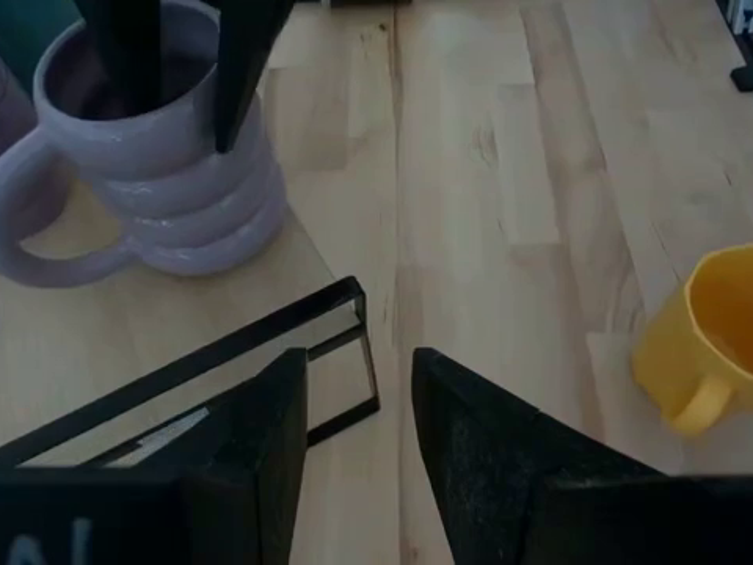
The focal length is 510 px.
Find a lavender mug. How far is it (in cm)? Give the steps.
Location: (195, 198)
Endpoints: (88, 38), (141, 261)
Span in pixels = sqrt((141 - 88)^2 + (261 - 38)^2) = 229 px
Real span: about 9.4 cm
Distance from the camera = focal length * real span / span in pixels = 510 * 9.4 / 229 = 20.9 cm
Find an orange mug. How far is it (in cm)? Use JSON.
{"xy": [706, 344], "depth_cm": 26.5}
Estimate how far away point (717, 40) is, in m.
0.500
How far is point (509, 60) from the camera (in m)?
0.520
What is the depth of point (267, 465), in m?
0.063
